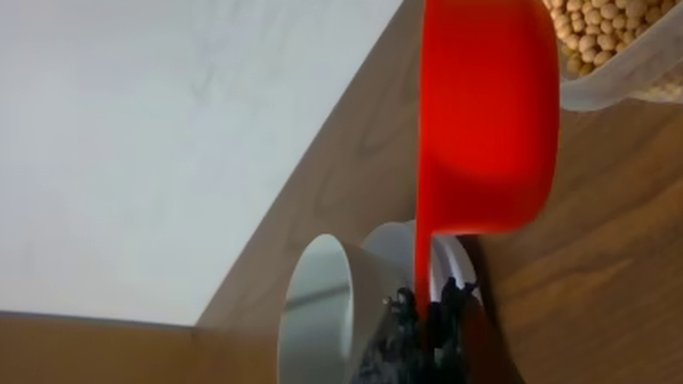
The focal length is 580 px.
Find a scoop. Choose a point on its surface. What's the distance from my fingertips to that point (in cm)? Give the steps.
Where the fingertips would meet: pixel (413, 351), depth ≈ 9.5 cm
Scoop: pixel (489, 61), depth ≈ 9.9 cm
Ahead = object depth - fingertip depth = 9.9 - 9.5 = 0.4 cm
Right of the fingertips ≈ 1.3 cm
Down from the fingertips ≈ -4.8 cm
Total distance = √(ahead² + right² + down²) = √(0.4² + 1.3² + (-4.8)²) = 5.0 cm
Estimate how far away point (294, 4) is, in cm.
55.8
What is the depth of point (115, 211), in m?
0.787
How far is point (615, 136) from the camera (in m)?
0.288
